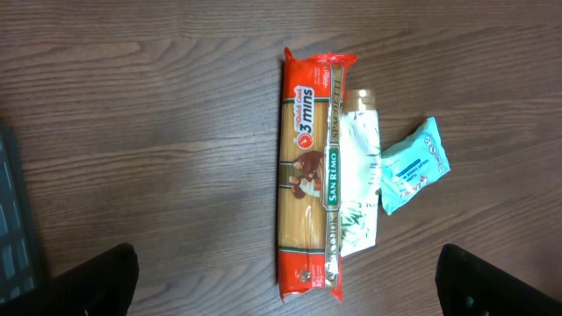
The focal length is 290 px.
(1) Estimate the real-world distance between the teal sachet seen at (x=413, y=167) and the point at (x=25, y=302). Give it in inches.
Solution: 15.8 inches
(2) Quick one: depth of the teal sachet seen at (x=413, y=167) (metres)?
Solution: 0.388 metres
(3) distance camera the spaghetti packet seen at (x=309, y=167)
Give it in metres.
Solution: 0.337 metres
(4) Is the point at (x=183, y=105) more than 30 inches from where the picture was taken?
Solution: nope
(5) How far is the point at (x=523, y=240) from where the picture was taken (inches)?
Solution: 18.5 inches
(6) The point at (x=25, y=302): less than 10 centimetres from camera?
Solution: yep
